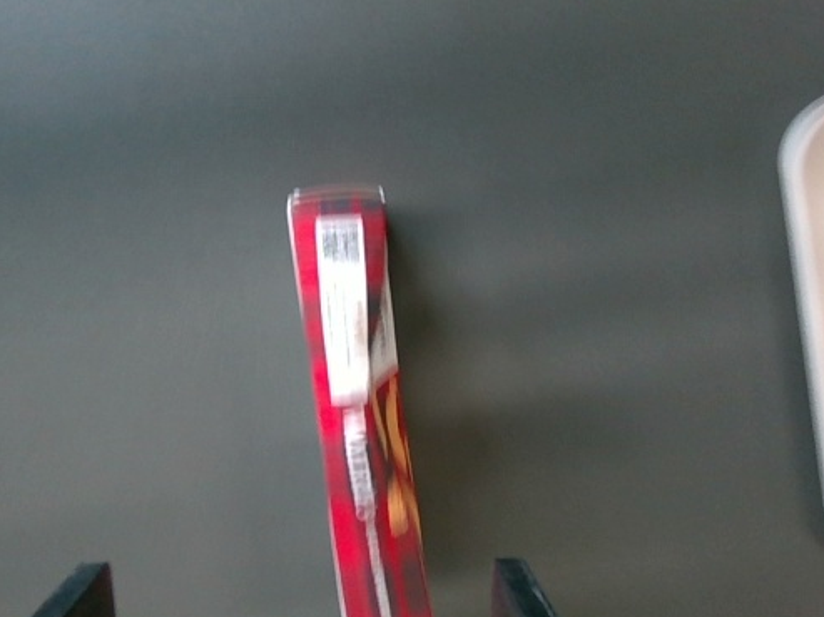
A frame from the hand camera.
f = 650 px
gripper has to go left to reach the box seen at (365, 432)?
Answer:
nope
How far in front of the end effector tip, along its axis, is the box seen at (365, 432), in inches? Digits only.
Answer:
4.7
